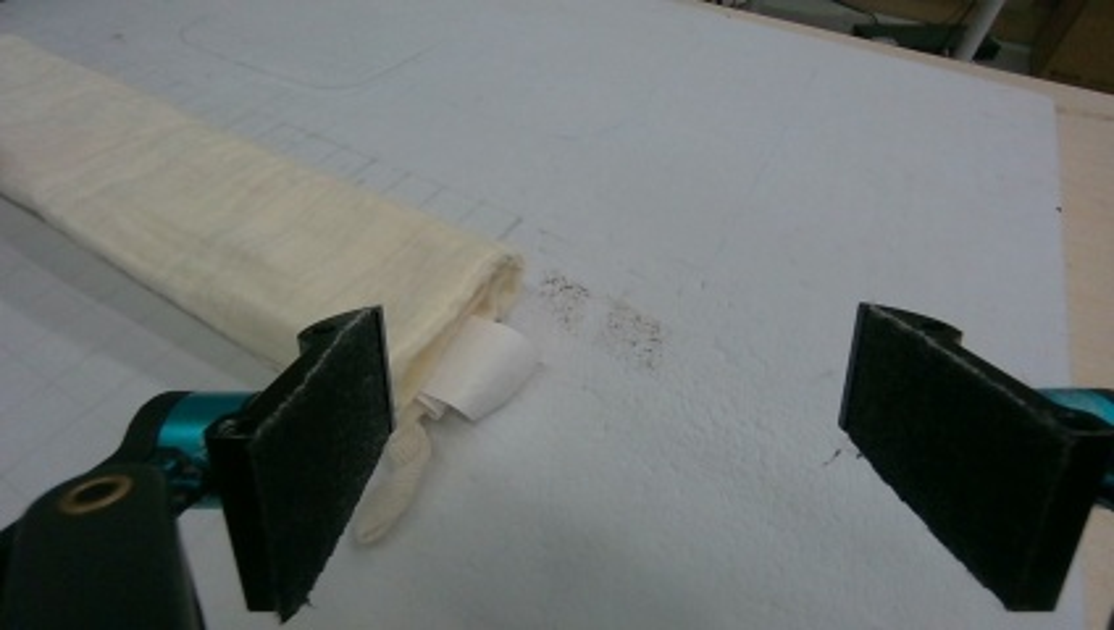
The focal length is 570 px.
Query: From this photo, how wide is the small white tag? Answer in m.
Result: 0.023
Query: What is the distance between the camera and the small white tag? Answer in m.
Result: 0.166
